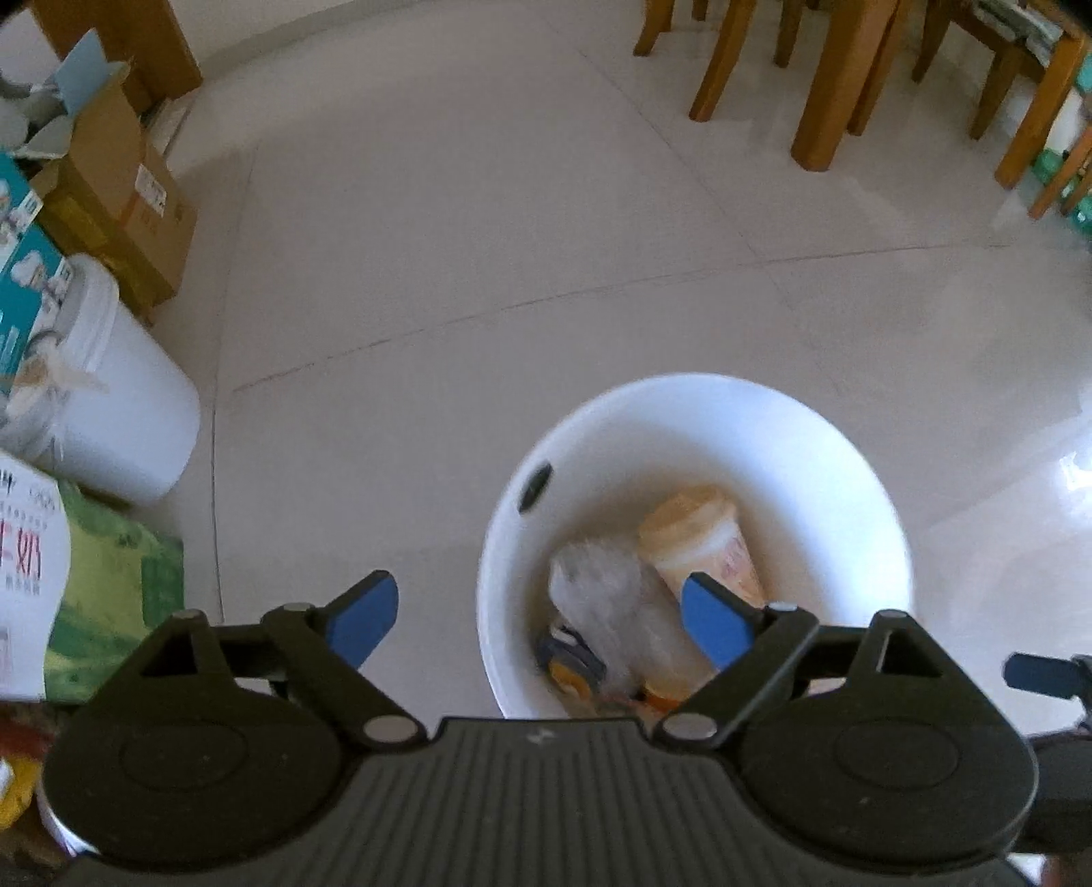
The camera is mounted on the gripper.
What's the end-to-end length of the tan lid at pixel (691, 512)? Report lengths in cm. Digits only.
7.5
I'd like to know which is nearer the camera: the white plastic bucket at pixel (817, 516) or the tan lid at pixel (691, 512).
white plastic bucket
